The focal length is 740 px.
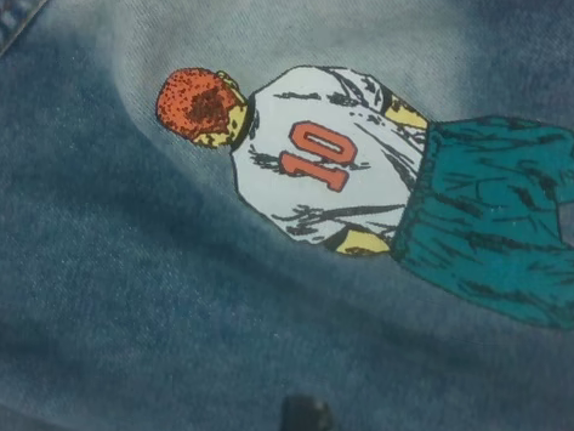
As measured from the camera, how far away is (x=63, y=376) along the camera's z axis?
8.60 inches

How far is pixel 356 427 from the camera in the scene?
0.208 m

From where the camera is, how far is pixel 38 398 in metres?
0.217

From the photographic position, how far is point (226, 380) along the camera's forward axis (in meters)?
0.217

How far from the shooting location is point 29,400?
0.218 meters

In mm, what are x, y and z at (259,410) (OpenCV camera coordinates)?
(-8, 57, 213)

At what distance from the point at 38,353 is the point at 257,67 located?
11.6 centimetres

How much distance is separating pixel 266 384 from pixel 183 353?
0.027m

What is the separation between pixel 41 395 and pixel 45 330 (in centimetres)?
1.9

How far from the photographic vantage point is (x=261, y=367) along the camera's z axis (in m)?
0.217

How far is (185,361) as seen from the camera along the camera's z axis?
0.719ft

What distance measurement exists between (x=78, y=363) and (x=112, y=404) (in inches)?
0.64

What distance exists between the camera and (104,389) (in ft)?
0.714

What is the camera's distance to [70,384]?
0.715 feet

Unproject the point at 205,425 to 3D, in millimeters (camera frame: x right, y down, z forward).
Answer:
(-24, 62, 213)

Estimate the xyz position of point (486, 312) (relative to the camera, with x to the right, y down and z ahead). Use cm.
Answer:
(6.0, 2.9, 22.7)
